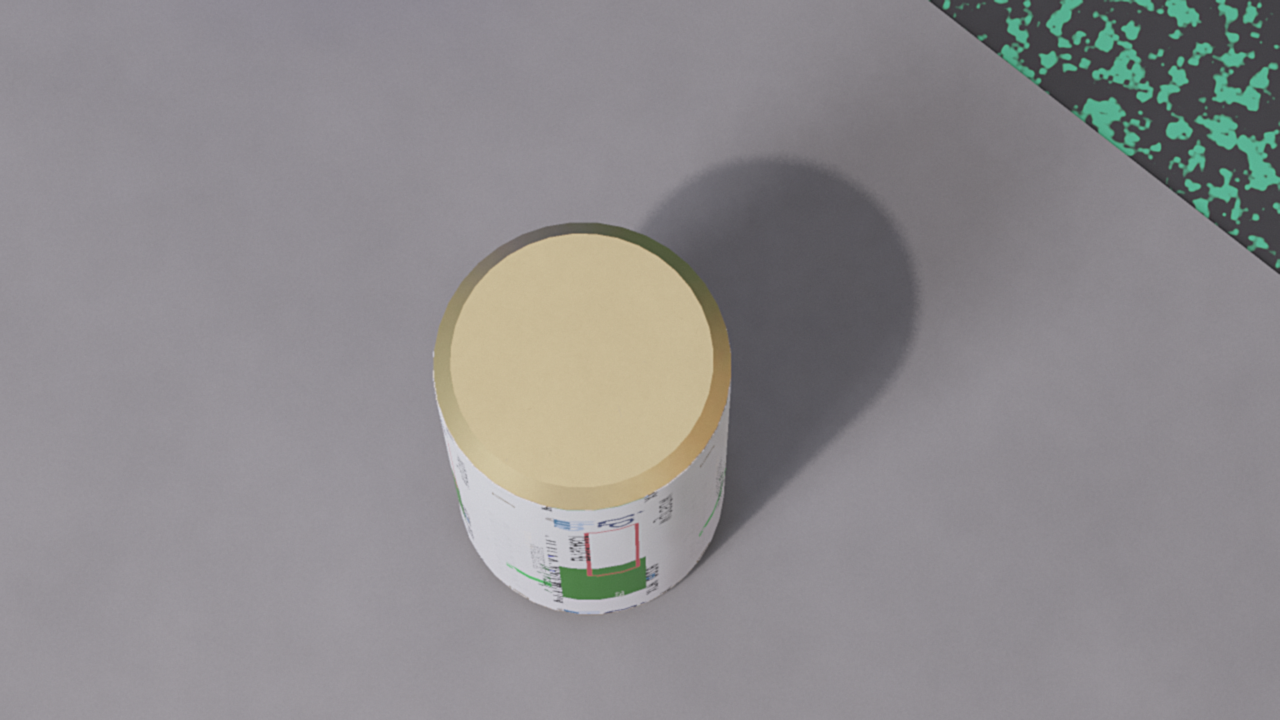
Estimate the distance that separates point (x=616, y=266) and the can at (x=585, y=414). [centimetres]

3.5 centimeters

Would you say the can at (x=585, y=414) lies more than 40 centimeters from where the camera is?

Yes

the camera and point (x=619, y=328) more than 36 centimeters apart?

Yes

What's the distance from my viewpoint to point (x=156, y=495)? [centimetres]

97.9 centimeters

